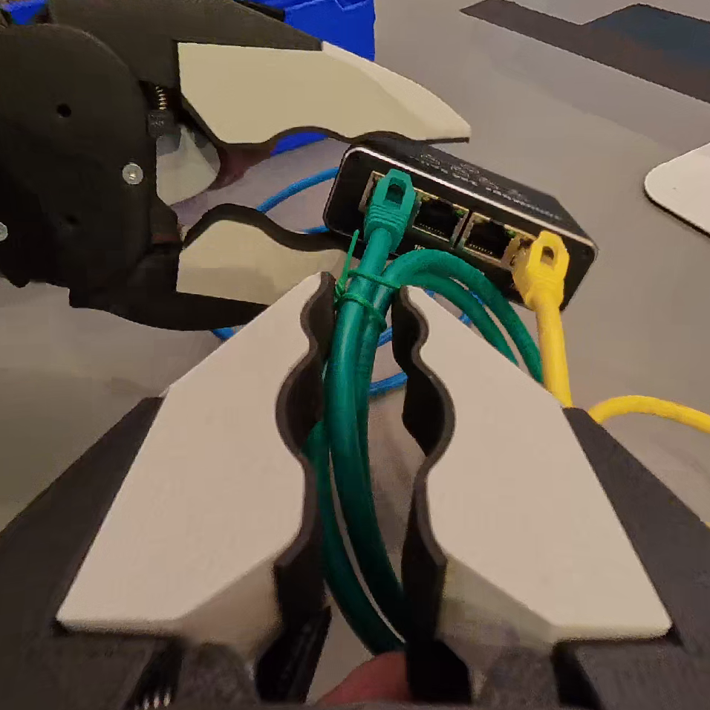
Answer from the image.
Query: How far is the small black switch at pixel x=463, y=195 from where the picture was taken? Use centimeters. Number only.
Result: 17.5
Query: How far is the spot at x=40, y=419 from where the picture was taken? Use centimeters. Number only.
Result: 32.2
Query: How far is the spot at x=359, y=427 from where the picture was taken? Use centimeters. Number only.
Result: 12.9
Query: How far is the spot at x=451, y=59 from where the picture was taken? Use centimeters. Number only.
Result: 55.3
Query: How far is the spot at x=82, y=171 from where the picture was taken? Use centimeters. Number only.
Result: 17.2
